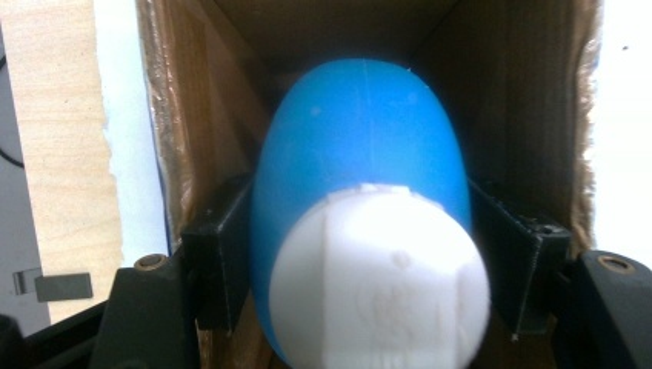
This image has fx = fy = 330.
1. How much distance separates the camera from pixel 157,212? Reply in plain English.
That's 0.247 m.
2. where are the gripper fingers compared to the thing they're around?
on either side of it
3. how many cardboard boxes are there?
there's just one cardboard box.
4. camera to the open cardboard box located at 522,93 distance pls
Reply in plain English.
About 0.092 m from the camera.
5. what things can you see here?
a blue and white rounded object, a cardboard box, black gripper fingers and a light wooden surface.
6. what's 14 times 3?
14 times 3 is 42.
